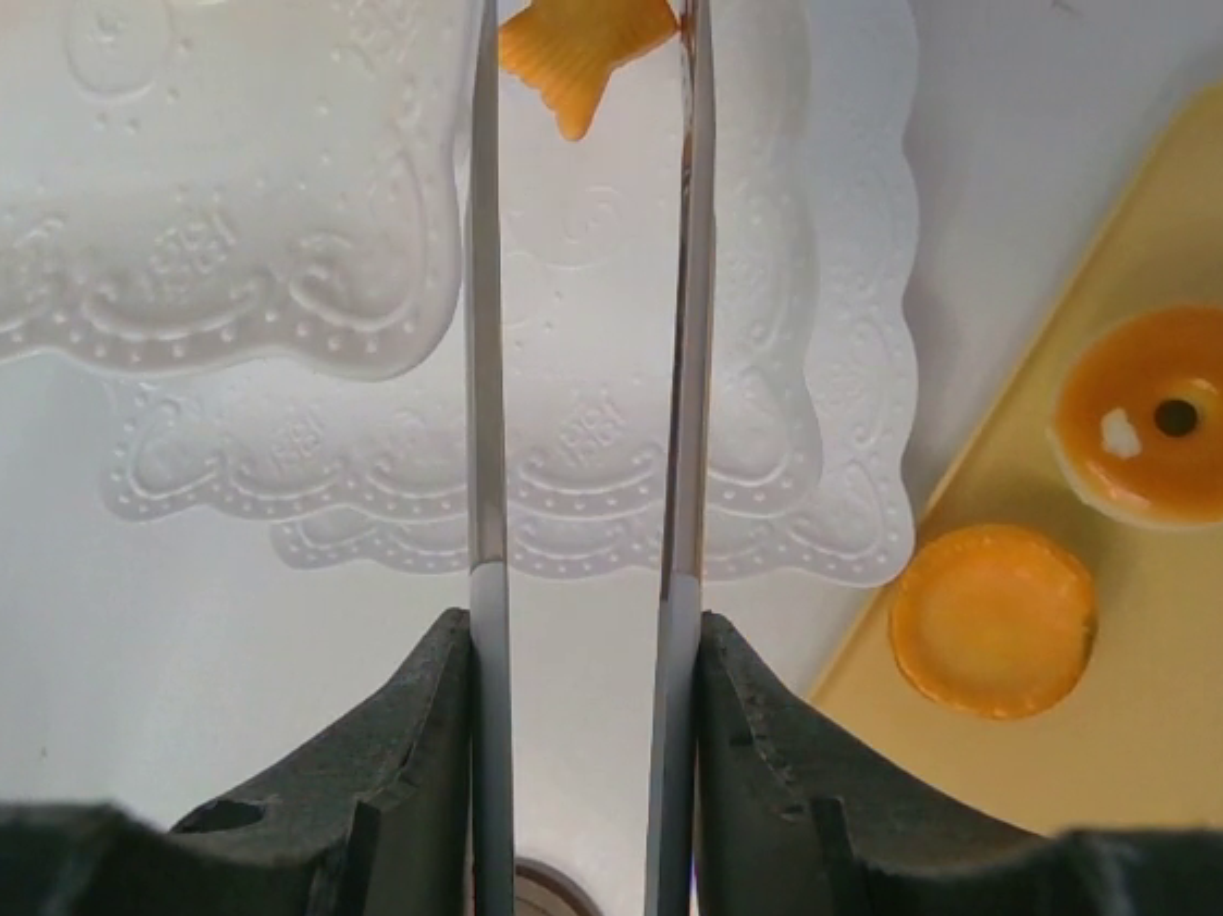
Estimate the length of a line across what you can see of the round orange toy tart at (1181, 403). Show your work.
Real size: about 6.6 cm
Edges: (1181, 307), (1181, 525)
Size in the image = 525 - 307 = 218 px
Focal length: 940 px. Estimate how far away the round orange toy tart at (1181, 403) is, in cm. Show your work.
Distance from the camera = focal length * real size / size in the image = 940 * 6.6 / 218 = 28.5 cm
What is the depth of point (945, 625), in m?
0.307
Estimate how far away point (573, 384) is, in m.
0.230
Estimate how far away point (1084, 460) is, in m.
0.289
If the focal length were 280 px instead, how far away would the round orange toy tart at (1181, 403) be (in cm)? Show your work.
Distance from the camera = focal length * real size / size in the image = 280 * 6.6 / 218 = 8.5 cm
